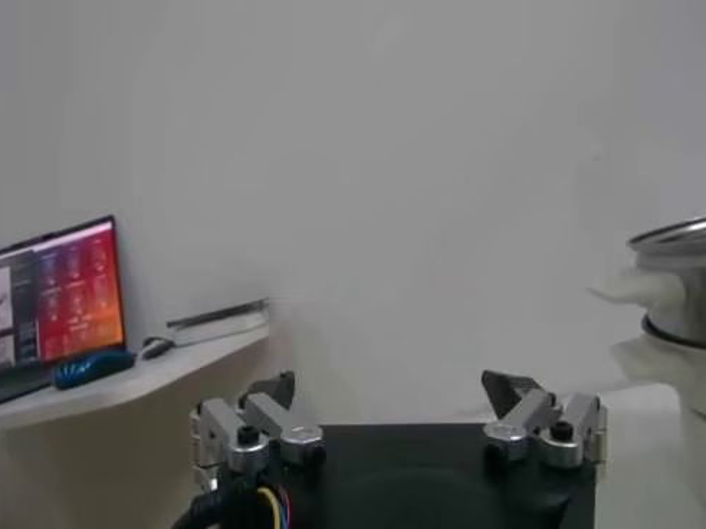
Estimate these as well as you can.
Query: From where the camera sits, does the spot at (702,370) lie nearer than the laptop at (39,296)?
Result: Yes
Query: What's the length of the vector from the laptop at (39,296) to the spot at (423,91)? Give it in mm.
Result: Best guess: 684 mm.
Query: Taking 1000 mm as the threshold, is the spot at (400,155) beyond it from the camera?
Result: No
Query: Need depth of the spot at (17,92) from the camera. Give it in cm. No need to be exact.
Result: 80 cm.
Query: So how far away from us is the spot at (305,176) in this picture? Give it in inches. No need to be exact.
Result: About 29 in.
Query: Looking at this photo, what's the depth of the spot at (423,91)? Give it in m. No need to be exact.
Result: Somewhere near 0.69 m.
